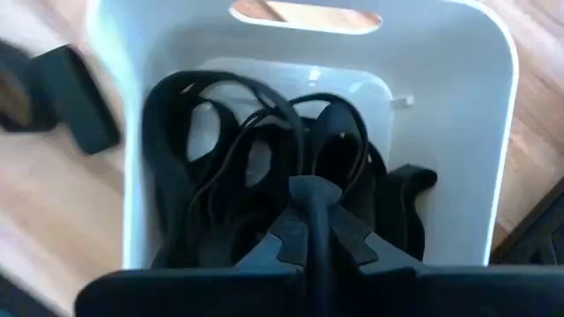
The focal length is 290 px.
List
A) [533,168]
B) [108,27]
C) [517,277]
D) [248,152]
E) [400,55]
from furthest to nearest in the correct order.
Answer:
[533,168]
[248,152]
[400,55]
[108,27]
[517,277]

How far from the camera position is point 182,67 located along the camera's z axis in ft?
0.50

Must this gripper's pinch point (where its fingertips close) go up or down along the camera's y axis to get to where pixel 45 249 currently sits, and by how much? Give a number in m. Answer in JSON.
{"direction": "down", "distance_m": 0.037}

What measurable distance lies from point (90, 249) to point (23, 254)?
40mm

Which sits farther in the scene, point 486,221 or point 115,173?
point 115,173

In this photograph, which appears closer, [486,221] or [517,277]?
[517,277]

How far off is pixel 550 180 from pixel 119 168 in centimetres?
27.3

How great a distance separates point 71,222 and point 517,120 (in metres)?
0.28

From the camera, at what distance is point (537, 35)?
174 millimetres

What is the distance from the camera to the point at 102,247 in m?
0.18

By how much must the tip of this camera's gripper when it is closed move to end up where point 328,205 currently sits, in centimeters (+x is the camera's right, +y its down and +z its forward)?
(0.3, -0.4, -1.7)

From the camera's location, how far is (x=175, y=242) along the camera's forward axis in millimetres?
125

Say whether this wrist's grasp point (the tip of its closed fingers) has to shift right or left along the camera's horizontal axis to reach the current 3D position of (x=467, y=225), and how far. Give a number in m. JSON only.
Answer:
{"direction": "right", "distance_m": 0.059}

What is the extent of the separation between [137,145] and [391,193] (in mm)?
115

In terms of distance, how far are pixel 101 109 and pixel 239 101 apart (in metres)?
0.08

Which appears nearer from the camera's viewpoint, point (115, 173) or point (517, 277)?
point (517, 277)

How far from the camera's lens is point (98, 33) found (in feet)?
0.29

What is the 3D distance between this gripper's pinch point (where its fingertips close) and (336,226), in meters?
0.03

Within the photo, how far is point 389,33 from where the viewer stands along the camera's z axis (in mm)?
126

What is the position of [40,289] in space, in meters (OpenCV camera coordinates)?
(-0.154, 0.081, 0.177)

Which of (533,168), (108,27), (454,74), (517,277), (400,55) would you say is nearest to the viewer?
(517,277)

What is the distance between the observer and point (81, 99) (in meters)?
0.15

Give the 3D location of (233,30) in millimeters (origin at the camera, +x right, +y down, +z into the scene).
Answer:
(-25, -59, 132)

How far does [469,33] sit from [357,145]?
5.5cm

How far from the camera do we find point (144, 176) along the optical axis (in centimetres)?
12.4

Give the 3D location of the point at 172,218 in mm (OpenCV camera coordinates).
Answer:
(-50, 26, 125)

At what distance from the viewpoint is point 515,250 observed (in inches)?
7.07
